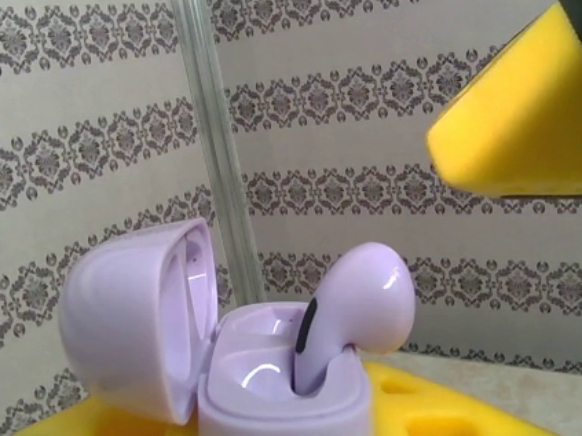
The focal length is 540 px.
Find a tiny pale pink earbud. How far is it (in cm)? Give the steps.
Location: (362, 306)
Endpoints: (297, 338), (410, 281)
Span in the image = sqrt((410 - 297)^2 + (338 - 281)^2) = 127 px
Actual span ≈ 1.7 cm
Depth = focal length * actual span / span in the image = 540 * 1.7 / 127 = 7.2 cm
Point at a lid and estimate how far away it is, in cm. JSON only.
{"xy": [138, 299], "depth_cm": 5.7}
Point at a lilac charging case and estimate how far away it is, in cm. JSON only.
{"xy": [147, 347], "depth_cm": 5.6}
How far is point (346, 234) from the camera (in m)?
0.79
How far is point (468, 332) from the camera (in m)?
0.73
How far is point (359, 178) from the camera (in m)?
0.75
